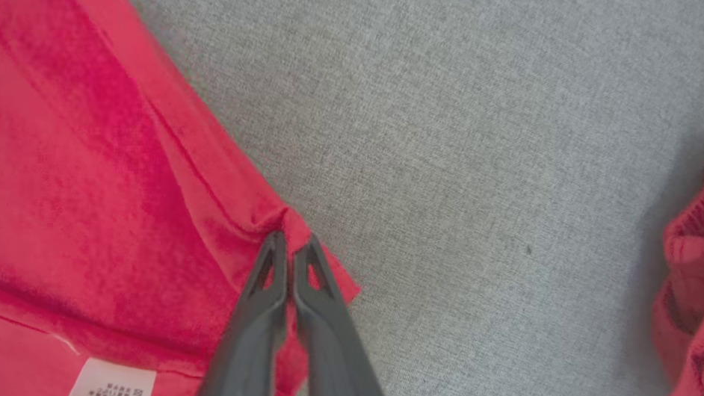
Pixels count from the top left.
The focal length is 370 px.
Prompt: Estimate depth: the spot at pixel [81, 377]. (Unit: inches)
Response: 4.3 in

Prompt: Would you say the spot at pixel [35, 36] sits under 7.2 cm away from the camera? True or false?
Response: False

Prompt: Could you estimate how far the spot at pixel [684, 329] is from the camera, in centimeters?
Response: 17.0 cm

